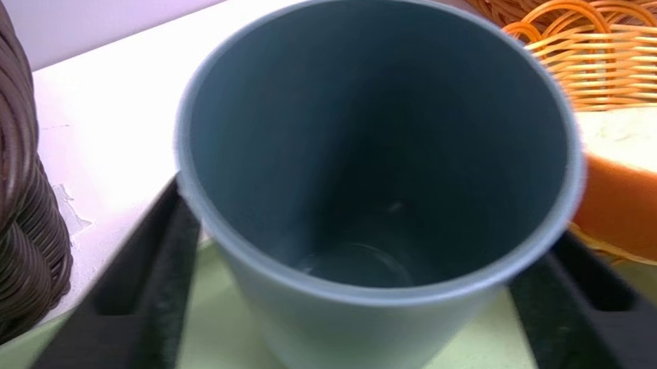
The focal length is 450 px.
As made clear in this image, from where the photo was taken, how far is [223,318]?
0.17 m

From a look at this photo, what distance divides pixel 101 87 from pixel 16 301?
0.15 m

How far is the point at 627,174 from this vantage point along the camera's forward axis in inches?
4.42

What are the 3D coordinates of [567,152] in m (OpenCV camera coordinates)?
(0.043, -0.006, 0.082)

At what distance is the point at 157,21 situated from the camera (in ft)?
0.90

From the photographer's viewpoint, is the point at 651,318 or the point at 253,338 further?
the point at 253,338

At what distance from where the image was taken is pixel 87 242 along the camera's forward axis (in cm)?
18.6

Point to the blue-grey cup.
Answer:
(375, 170)

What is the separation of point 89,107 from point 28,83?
142mm

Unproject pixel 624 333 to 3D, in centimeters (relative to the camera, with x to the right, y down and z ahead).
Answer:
(4.8, 2.5, 7.4)

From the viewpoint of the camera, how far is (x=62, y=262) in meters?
0.16

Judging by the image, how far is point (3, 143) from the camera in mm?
89

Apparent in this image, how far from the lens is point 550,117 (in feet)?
0.29

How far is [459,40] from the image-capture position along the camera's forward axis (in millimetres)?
99

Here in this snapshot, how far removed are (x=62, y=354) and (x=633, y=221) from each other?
5.02 inches

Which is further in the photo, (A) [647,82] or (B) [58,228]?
(A) [647,82]

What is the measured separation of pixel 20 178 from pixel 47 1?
19.3 centimetres

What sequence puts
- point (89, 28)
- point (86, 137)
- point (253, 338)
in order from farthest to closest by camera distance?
point (89, 28) → point (86, 137) → point (253, 338)
